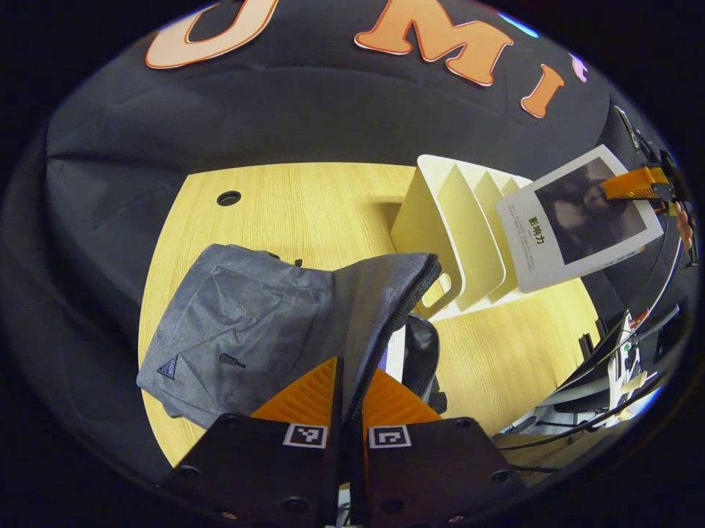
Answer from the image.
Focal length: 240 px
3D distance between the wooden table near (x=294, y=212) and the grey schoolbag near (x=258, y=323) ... 0.284 metres
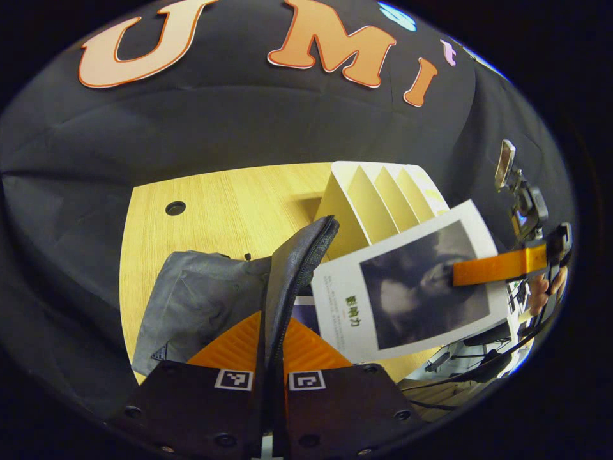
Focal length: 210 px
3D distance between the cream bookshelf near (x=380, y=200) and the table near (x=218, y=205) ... 0.401 metres
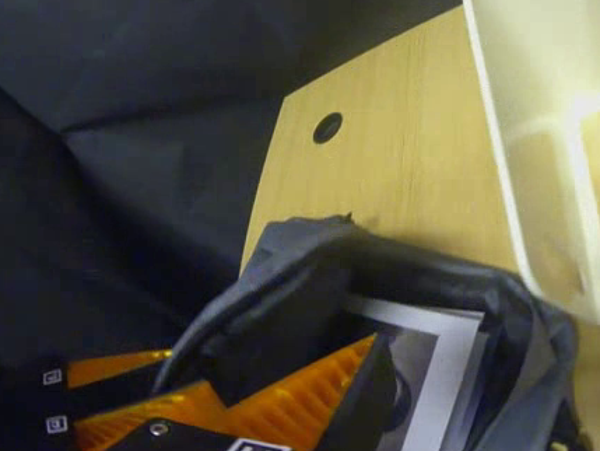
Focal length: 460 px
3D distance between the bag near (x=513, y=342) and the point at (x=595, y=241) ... 0.103 metres
